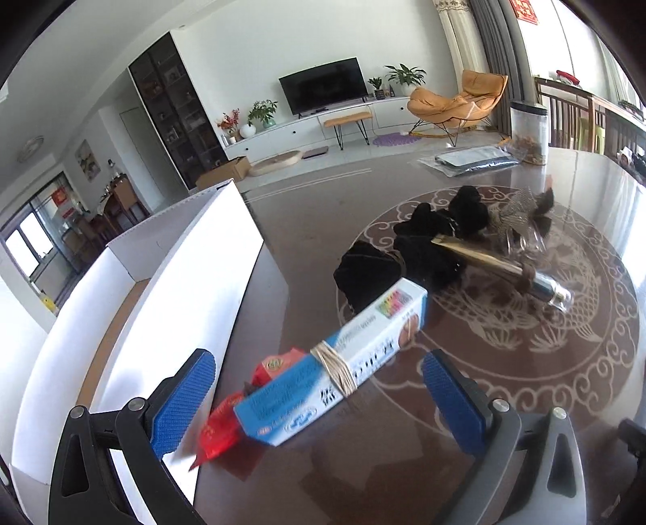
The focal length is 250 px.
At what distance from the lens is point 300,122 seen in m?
2.309

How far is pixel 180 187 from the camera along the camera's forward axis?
11.491 ft

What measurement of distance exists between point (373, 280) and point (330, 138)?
2.696 metres

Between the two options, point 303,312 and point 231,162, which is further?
point 231,162

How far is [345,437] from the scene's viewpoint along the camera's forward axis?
0.142 meters

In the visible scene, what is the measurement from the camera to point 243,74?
205.9 cm

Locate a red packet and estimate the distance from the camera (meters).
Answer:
(226, 424), 0.143 meters

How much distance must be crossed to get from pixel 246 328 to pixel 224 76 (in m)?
3.225

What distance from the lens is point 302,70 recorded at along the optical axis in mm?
1996

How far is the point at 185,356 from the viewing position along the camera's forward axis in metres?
0.169

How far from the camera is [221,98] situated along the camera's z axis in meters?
2.263

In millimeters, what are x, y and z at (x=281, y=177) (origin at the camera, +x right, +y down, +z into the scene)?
(-333, -972, 2203)

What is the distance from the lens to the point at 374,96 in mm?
2138

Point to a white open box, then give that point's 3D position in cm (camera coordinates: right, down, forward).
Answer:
(133, 314), at (-12.7, 2.4, 13.8)

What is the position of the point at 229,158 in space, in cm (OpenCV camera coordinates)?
(-107.9, -150.8, 268.2)

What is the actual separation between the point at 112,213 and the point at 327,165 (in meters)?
3.627

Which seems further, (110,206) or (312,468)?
(110,206)

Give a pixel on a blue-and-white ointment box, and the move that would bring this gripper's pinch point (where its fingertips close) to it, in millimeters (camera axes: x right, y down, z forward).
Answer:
[290, 398], offset (-14, 33, 0)

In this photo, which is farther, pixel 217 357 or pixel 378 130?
pixel 378 130

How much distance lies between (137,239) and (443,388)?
450 millimetres
